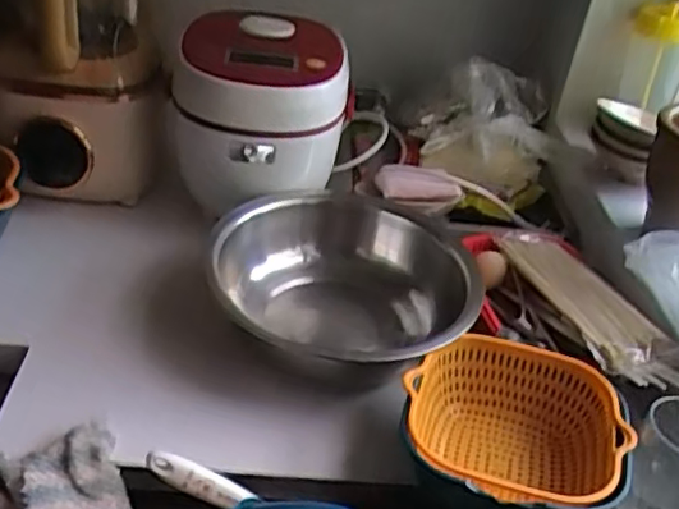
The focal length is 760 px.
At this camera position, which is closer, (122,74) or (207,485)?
(207,485)

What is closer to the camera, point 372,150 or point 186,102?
point 186,102

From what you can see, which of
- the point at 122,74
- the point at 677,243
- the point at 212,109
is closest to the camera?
the point at 677,243

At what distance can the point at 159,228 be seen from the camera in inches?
37.89

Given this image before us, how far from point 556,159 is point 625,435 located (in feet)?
1.523

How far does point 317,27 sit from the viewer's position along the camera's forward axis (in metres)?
0.970

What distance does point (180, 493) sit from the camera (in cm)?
61.7

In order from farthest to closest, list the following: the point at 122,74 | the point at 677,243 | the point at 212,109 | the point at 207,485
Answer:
the point at 122,74
the point at 212,109
the point at 677,243
the point at 207,485

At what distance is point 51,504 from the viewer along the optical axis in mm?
574

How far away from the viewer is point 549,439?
0.707 m

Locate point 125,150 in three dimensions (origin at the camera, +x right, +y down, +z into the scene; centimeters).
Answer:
(-26.0, -12.7, 91.8)

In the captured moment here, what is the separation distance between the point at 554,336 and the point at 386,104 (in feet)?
1.888

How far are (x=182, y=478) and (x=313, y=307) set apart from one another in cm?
34.0

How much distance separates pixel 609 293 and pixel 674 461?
7.98 inches

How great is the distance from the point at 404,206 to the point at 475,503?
0.382m

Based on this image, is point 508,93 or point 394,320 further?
point 508,93

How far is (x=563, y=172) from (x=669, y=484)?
48.8 centimetres

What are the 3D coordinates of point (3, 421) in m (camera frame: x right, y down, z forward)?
(-0.339, 0.168, 0.761)

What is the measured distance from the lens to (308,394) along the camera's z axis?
77.6 centimetres

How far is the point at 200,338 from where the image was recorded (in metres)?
0.866

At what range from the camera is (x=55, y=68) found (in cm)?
88.1

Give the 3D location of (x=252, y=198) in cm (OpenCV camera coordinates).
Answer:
(-10.1, -6.4, 87.4)

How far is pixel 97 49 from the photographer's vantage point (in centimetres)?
91.9
